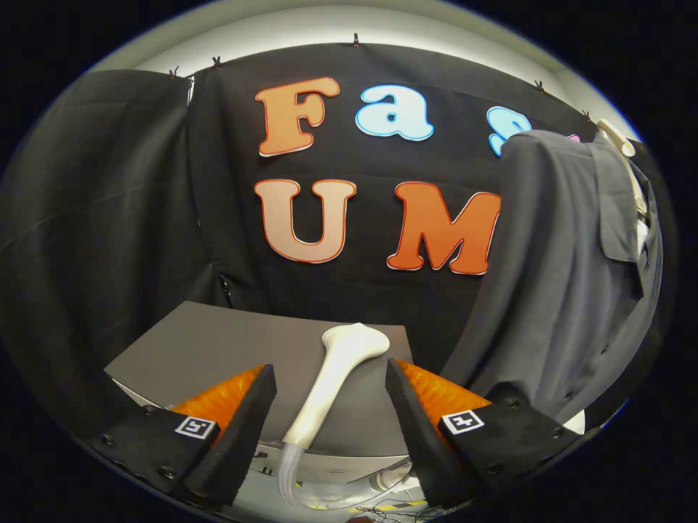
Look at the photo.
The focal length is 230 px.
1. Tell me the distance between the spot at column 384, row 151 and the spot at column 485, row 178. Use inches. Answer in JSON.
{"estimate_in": 13.7}
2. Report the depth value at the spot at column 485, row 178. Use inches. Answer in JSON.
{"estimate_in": 24.8}
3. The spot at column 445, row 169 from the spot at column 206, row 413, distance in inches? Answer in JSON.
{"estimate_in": 31.6}
